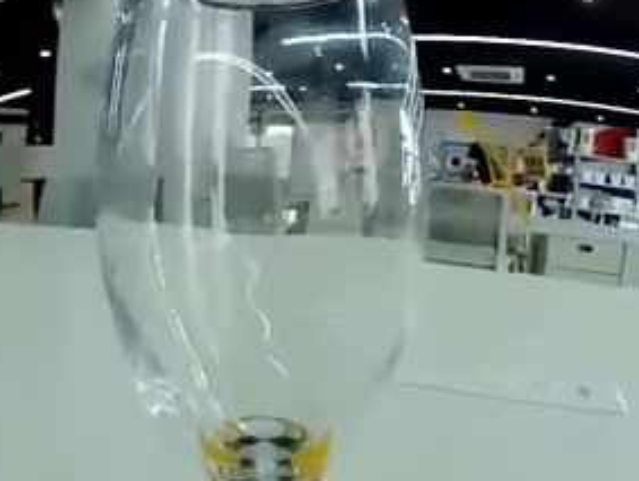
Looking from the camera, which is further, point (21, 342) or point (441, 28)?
point (441, 28)

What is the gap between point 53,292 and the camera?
676 mm

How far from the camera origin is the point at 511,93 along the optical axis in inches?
206.76

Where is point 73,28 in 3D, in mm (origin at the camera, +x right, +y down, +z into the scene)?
(-1590, -1458, 2659)

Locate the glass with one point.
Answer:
(251, 215)

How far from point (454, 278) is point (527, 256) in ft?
5.818

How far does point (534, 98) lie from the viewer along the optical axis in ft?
17.018

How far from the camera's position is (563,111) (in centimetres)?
512.6

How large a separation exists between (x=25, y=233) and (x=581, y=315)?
149.9 centimetres

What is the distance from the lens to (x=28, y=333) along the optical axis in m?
0.491

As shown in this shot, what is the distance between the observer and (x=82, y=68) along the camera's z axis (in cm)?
267.4

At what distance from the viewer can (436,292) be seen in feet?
2.638

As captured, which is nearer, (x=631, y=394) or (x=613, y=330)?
(x=631, y=394)

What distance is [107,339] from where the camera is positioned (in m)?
0.499

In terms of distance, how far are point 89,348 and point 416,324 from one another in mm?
413

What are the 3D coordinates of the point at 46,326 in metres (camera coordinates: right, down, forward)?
(-0.340, 0.106, 0.522)

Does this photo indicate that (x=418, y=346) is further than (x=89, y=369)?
Yes

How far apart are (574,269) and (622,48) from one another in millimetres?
3476
